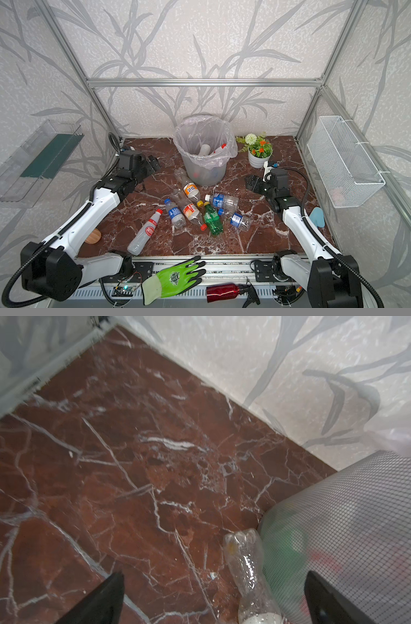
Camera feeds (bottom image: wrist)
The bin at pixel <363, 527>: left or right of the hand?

Right.

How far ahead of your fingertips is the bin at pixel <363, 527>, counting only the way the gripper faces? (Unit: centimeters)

About 7.7 centimeters.

